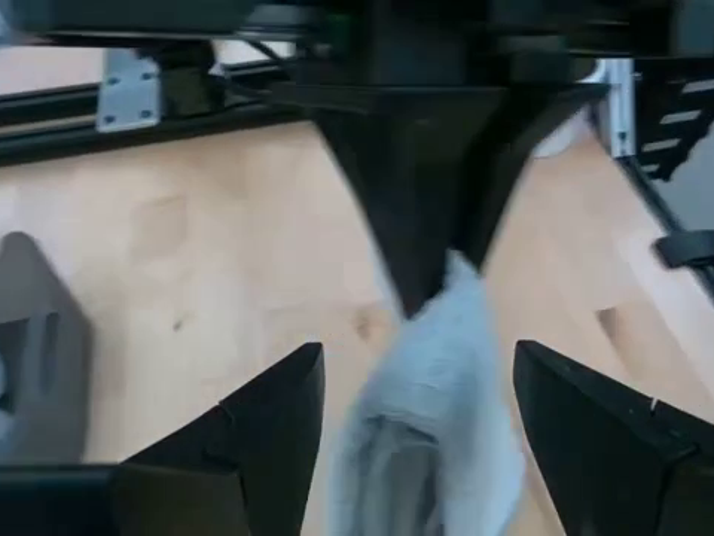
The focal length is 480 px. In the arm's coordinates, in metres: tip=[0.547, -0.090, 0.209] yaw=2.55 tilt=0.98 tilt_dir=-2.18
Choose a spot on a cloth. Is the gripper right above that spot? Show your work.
Cloth: pixel (426, 425)
Spot straight below the gripper: (410, 384)
Offset right in the image ~ 0.003 m
Offset up in the image ~ -0.009 m
Image right, in the arm's axes = (cos(yaw), sin(yaw)) = (cos(2.55), sin(2.55)) = (-0.830, 0.558)
Image up, in the arm's axes = (-sin(yaw), cos(yaw)) = (-0.558, -0.830)
Move = offset right * image right + offset up * image up = 0.003 * (-0.830, 0.558) + (-0.009) * (-0.558, -0.830) = (0.003, 0.009) m
Target = tip + move = (0.547, -0.090) + (0.003, 0.009) = (0.550, -0.081) m
Distance to move = sqrt(0.003**2 + 0.009**2) = 0.009 m
Lined up (within 0.02 m)? 0.009 < 0.02, so yes
